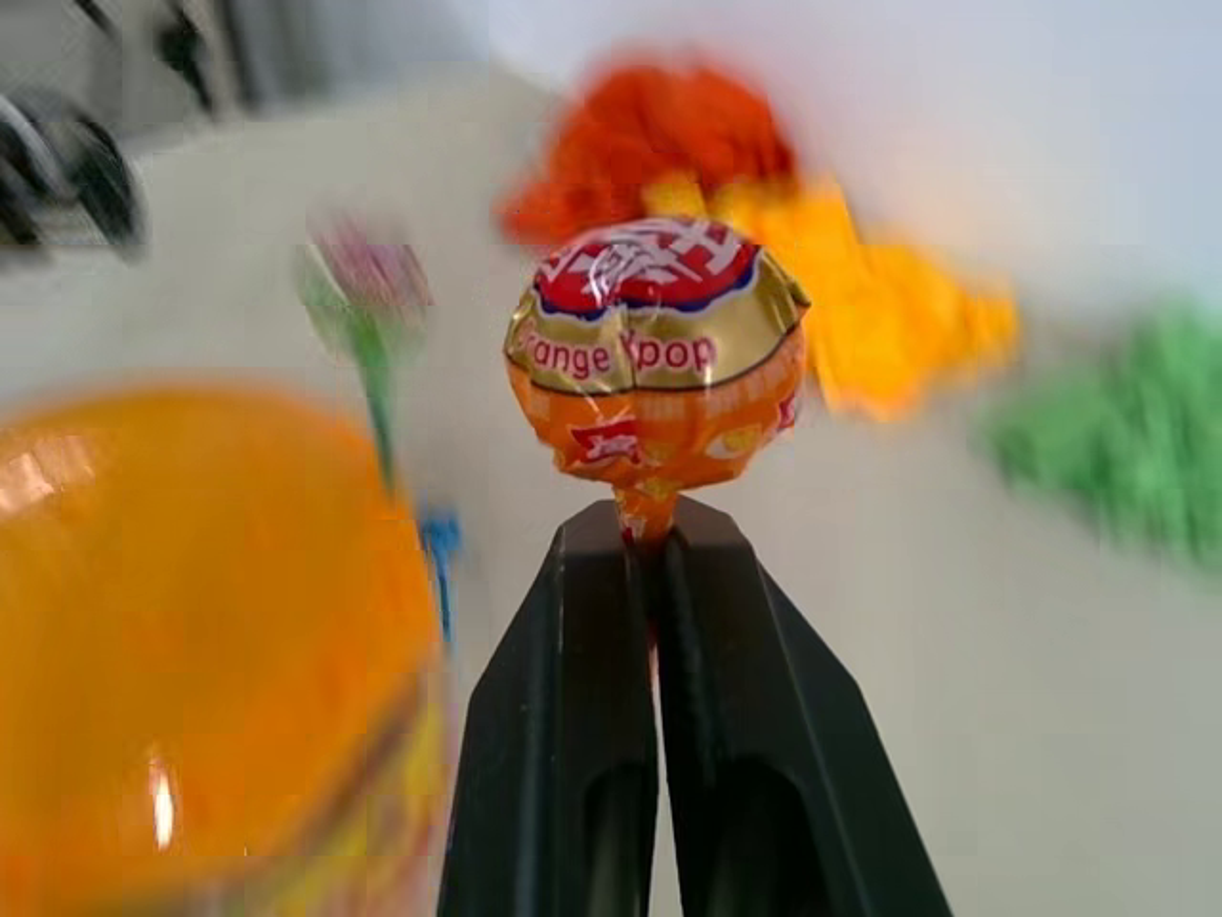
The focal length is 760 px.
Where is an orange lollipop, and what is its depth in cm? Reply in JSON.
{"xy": [655, 354], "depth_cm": 7.4}
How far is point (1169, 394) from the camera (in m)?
0.487
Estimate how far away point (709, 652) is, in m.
0.066
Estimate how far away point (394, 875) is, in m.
0.223
